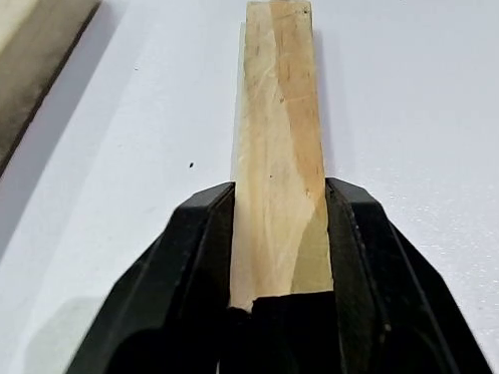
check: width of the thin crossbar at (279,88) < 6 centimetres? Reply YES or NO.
YES
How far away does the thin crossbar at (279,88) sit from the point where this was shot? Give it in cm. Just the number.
11.3
